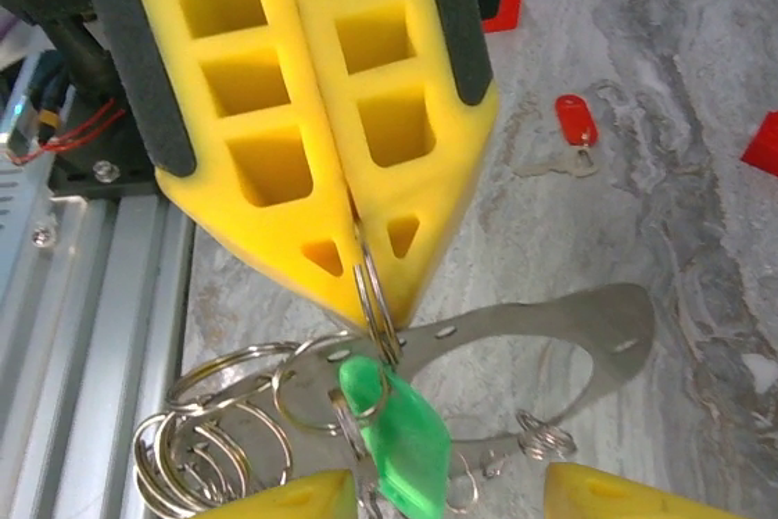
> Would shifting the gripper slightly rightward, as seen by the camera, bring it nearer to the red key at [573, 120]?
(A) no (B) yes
B
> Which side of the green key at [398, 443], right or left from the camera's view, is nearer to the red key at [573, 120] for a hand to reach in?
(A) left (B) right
B
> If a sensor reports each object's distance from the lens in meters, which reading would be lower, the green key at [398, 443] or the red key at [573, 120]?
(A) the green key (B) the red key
A
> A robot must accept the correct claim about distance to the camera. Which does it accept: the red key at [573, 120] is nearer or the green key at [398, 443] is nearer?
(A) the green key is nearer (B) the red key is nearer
A
